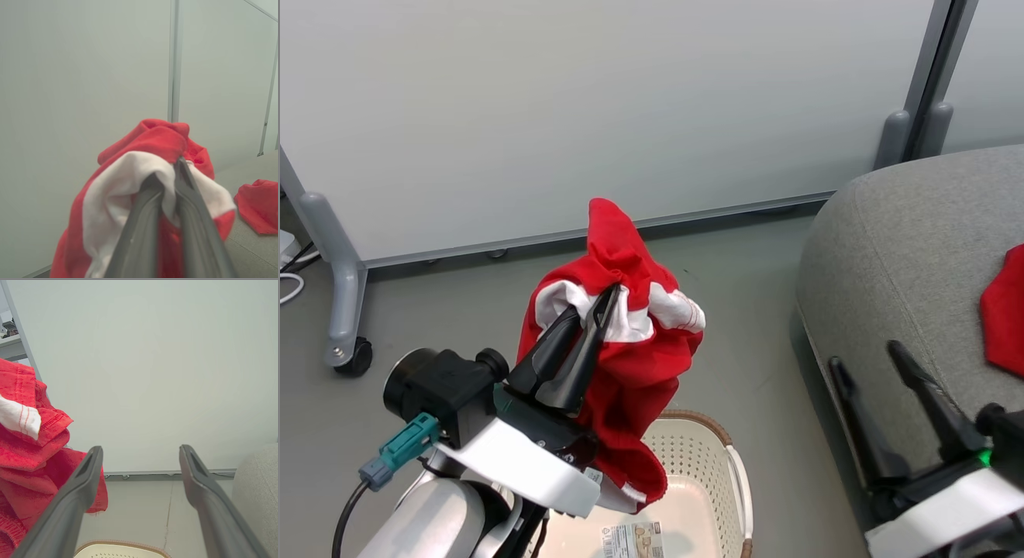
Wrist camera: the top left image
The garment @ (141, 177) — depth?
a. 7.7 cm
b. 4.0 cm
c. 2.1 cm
a
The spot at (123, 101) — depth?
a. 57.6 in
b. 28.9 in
b
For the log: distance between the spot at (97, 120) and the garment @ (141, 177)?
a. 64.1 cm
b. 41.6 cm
a
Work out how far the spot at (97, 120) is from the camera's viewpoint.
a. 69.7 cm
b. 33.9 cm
a
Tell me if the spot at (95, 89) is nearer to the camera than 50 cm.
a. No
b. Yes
a
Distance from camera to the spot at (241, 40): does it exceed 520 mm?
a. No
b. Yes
b
